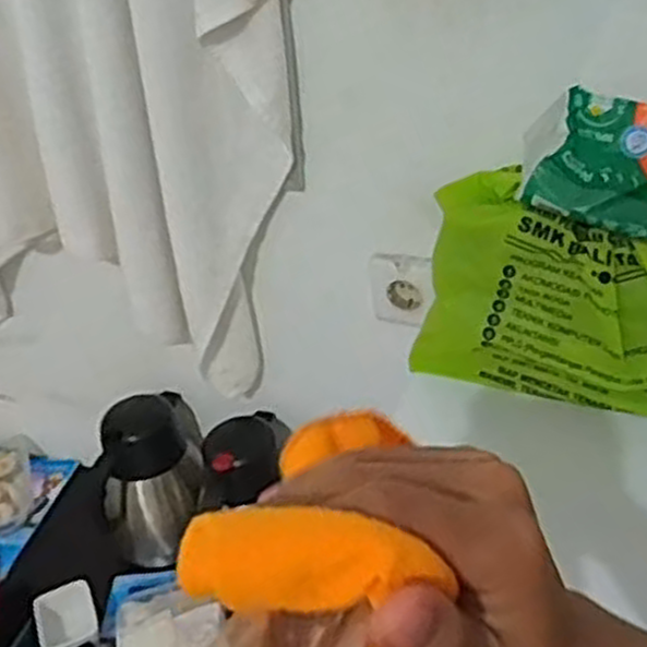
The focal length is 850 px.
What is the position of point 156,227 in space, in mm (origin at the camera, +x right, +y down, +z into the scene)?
(-168, -101, 908)

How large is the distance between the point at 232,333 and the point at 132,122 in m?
0.28

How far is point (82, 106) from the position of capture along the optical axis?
86.9cm

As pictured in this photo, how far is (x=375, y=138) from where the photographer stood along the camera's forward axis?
32.33 inches

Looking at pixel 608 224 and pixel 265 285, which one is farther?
pixel 265 285

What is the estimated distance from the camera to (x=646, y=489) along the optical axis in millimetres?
710

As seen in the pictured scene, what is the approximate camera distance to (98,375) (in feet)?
3.90

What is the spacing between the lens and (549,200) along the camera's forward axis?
0.64 m

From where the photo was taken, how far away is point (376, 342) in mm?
949

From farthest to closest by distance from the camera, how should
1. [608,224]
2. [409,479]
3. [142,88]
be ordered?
1. [142,88]
2. [608,224]
3. [409,479]

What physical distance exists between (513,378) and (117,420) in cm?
52.9

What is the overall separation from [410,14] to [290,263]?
0.32 m

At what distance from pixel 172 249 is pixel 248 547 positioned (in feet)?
2.32

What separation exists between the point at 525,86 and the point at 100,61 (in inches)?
15.62

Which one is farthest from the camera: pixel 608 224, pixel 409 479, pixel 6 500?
pixel 6 500

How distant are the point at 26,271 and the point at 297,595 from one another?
3.159ft

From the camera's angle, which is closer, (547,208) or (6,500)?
(547,208)

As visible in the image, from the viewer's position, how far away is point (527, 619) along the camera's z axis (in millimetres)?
265

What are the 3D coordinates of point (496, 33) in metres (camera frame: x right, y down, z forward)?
(0.150, -0.252, 0.710)

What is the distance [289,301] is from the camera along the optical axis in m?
0.98

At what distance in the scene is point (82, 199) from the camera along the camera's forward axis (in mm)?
933

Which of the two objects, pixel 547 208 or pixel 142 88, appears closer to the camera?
pixel 547 208

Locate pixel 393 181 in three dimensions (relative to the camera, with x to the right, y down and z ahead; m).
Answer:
(0.070, -0.141, 0.838)
